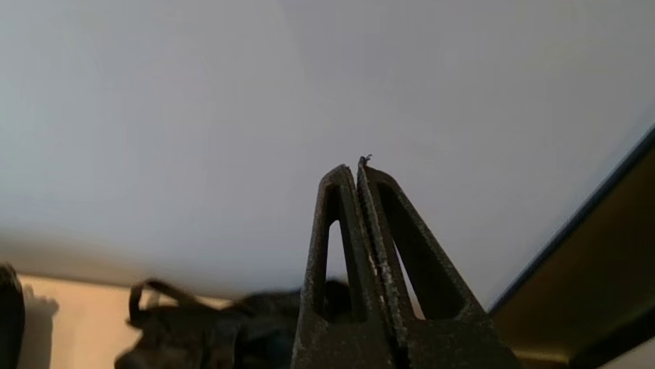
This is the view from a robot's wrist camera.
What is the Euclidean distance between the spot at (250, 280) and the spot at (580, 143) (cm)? 51.9 centimeters.
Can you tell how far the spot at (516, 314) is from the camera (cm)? 85.3 centimeters.
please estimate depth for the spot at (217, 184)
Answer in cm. 57.5 centimeters.
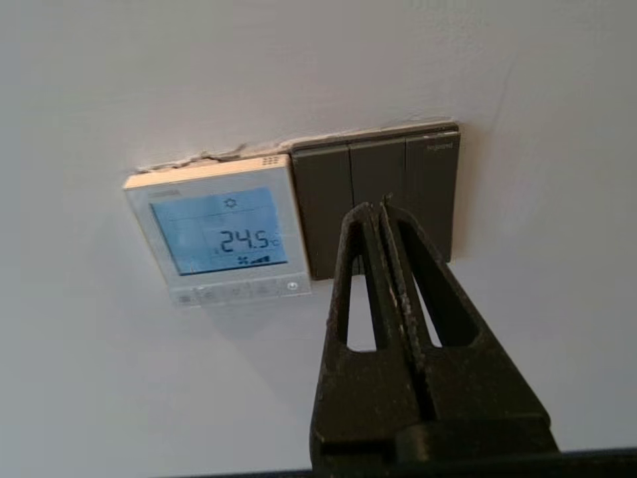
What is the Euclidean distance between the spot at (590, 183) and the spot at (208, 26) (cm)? 22.4 centimeters.
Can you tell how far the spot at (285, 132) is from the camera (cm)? 22.4 centimeters.
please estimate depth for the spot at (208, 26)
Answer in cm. 19.5 centimeters.
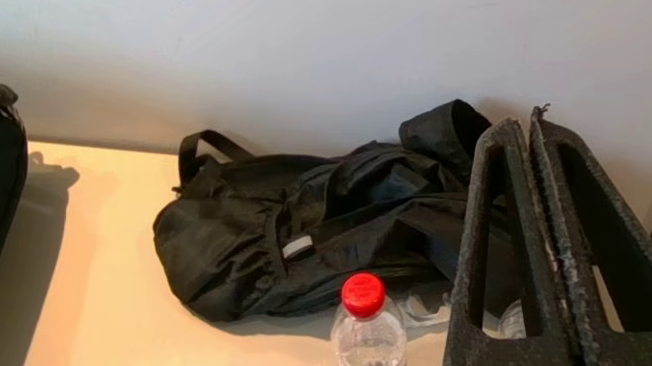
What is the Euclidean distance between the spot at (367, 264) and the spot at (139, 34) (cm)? 36.8 centimeters.
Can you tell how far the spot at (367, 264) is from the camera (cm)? 60.1 centimeters.
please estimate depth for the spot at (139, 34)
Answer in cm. 74.0 centimeters.
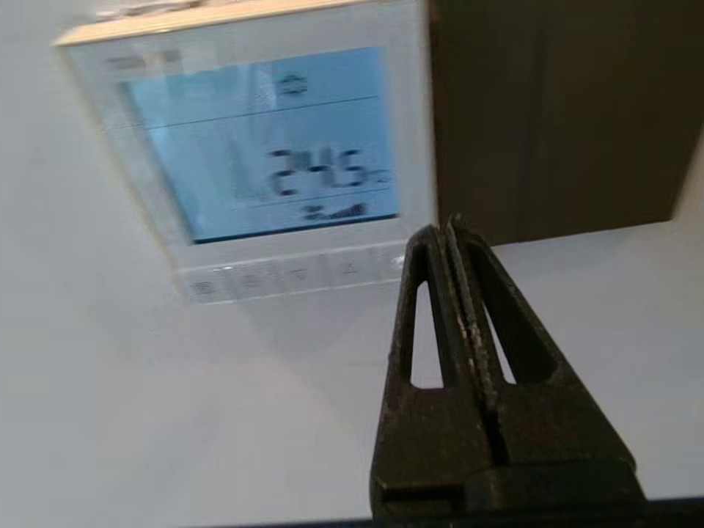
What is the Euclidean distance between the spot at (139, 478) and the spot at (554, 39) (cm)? 27.7 centimeters.
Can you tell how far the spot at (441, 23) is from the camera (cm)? 11.4 centimeters.
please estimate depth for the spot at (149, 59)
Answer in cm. 11.4 centimeters.
